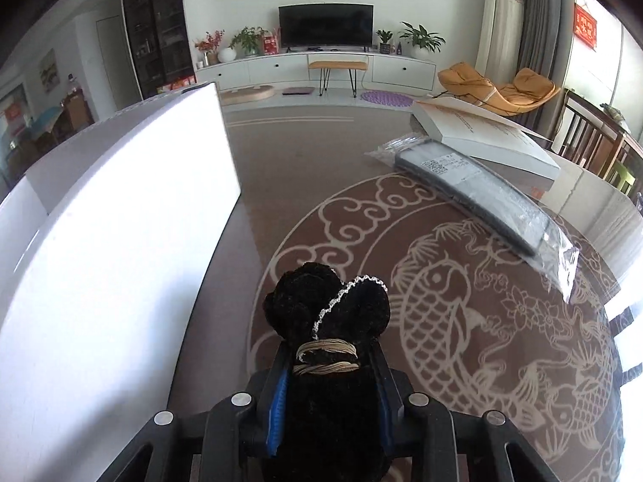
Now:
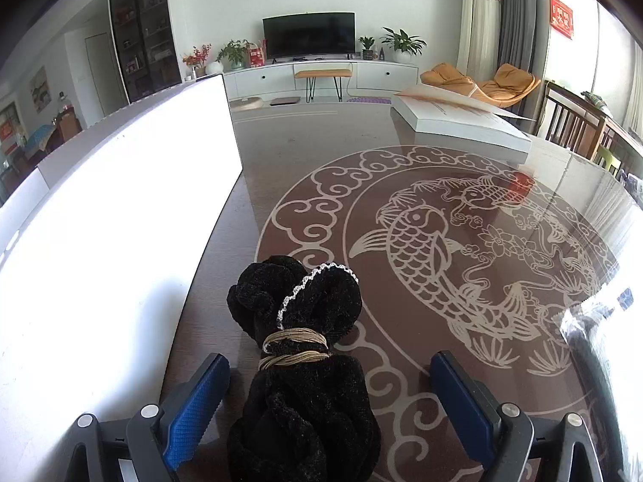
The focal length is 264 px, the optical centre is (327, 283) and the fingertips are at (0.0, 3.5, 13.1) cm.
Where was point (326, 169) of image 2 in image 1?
[336, 201]
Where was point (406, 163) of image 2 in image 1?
[429, 196]
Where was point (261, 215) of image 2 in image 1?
[258, 264]
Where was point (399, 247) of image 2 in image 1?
[414, 321]
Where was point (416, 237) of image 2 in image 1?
[434, 307]
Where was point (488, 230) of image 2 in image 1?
[513, 294]
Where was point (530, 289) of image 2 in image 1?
[545, 370]
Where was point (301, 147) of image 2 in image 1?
[310, 167]
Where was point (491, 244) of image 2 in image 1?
[513, 313]
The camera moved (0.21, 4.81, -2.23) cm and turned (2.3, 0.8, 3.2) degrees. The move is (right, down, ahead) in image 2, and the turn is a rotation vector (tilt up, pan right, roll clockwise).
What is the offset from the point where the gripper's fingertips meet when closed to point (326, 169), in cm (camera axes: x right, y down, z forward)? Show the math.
In image 1: (336, 201)
Lens distortion: too large to triangulate
Depth ≈ 22.6 cm
Right of the camera ≈ -0.1 cm
Down from the camera ≈ -10.5 cm
Offset = (right, down, depth) - fingertips = (-0.1, -10.5, 22.6) - (0.0, 3.5, 13.1) = (-0.1, -14.0, 9.5) cm
Would the fingertips close on that exact spot? no
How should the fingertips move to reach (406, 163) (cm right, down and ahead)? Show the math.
In image 1: (429, 196)
Lens distortion: too large to triangulate
Depth ≈ 23.3 cm
Right of the camera ≈ 7.9 cm
Down from the camera ≈ -12.0 cm
Offset = (right, down, depth) - fingertips = (7.9, -12.0, 23.3) - (0.0, 3.5, 13.1) = (7.9, -15.5, 10.2) cm
Would the fingertips close on that exact spot? no
